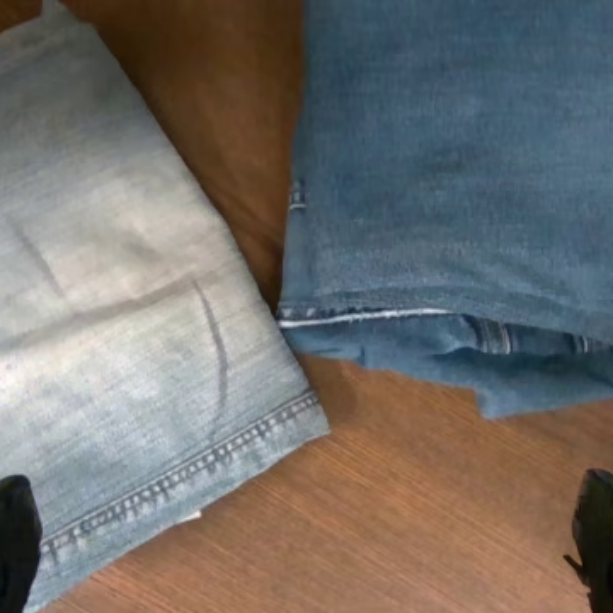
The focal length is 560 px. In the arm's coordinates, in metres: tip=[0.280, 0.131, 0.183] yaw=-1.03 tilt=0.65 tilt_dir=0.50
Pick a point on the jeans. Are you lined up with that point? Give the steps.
Jeans: pixel (96, 373)
Spot straight below the gripper: (298, 447)
Offset right in the image: about -0.092 m
Offset up in the image: about 0.032 m
Image right, in the arm's axes = (cos(yaw), sin(yaw)) = (cos(-1.03), sin(-1.03)) = (0.515, -0.857)
Image up, in the arm's axes = (-sin(yaw), cos(yaw)) = (0.857, 0.515)
Move = offset right * image right + offset up * image up = -0.092 * (0.515, -0.857) + 0.032 * (0.857, 0.515) = (-0.020, 0.095) m
New position = tip + move = (0.280, 0.131) + (-0.020, 0.095) = (0.260, 0.226) m
Distance to move = sqrt((-0.020)^2 + 0.095^2) = 0.097 m
Lined up (within 0.02 m)? 0.097 >= 0.02, so no
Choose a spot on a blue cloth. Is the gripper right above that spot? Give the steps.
Blue cloth: pixel (486, 278)
Spot straight below the gripper: (298, 447)
Offset right in the image: about 0.080 m
Offset up in the image: about 0.075 m
Image right, in the arm's axes = (cos(yaw), sin(yaw)) = (cos(-1.03), sin(-1.03)) = (0.515, -0.857)
Image up, in the arm's axes = (-sin(yaw), cos(yaw)) = (0.857, 0.515)
Move = offset right * image right + offset up * image up = 0.080 * (0.515, -0.857) + 0.075 * (0.857, 0.515) = (0.105, -0.030) m
New position = tip + move = (0.280, 0.131) + (0.105, -0.030) = (0.385, 0.101) m
Distance to move = sqrt(0.105^2 + (-0.030)^2) = 0.109 m
Lined up (within 0.02 m)? 0.109 >= 0.02, so no
